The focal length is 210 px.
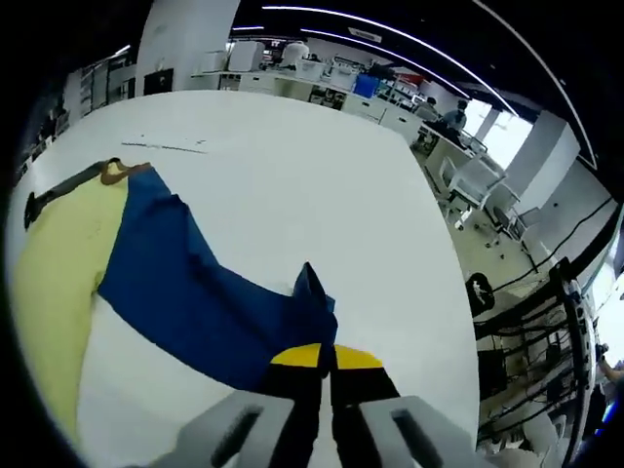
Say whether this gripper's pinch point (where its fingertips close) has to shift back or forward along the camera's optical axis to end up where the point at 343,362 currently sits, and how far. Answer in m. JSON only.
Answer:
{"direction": "back", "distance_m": 0.039}

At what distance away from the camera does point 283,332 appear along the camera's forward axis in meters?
0.142

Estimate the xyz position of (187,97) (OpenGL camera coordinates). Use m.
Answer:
(-0.554, 0.627, -0.531)

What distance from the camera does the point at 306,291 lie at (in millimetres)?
143

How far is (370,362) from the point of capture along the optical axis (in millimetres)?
87

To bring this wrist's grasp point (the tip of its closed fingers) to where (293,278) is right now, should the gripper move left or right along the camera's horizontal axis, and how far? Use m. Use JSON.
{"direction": "left", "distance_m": 0.037}

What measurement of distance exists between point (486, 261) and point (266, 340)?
100.55 inches

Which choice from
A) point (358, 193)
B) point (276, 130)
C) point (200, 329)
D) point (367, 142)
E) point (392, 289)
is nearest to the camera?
point (200, 329)

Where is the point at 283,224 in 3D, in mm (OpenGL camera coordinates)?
(-43, 27, -223)

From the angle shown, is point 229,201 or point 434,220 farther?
point 434,220

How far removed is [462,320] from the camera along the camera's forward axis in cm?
20.5

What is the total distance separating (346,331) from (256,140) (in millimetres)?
363

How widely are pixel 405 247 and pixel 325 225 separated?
111 mm

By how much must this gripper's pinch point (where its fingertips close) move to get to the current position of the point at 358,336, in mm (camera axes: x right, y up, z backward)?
(20, -21, -37)

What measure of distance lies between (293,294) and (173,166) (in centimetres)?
28.2

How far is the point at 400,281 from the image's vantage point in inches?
8.55

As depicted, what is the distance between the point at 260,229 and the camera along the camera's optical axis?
0.691 ft

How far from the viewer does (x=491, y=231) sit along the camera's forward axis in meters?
2.416

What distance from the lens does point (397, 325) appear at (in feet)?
0.594

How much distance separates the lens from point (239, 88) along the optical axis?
1537 mm

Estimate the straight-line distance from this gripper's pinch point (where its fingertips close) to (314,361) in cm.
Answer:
4.5

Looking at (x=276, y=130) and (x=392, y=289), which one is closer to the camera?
(x=392, y=289)

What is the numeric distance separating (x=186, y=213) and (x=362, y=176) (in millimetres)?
287

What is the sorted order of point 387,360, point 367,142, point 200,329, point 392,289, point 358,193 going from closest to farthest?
point 200,329, point 387,360, point 392,289, point 358,193, point 367,142

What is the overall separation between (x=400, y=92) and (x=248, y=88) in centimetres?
431.3

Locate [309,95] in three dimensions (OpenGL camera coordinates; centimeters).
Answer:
(-27.4, 333.4, -353.0)
